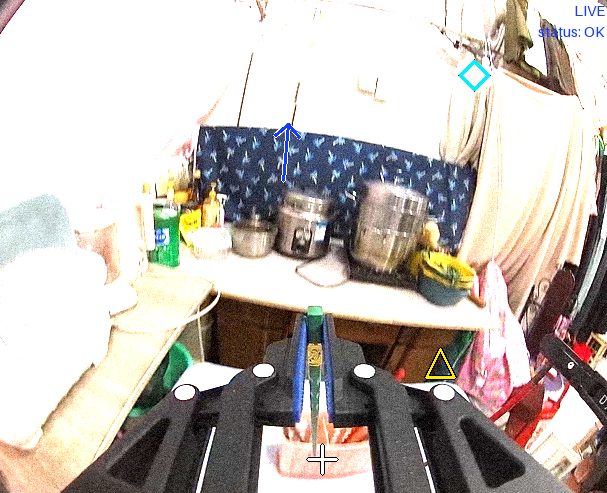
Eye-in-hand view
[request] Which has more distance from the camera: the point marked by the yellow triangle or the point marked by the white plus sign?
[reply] The point marked by the yellow triangle is more distant.
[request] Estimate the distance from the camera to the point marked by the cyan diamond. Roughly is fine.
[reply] The point marked by the cyan diamond sits about 0.88 meters away.
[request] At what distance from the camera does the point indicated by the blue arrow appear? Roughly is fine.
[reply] The depth is 1.22 meters.
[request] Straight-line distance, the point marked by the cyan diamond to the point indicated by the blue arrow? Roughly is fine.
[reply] Estimated: 1.05 meters.
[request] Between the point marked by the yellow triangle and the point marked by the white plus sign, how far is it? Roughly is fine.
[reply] ~1.02 meters
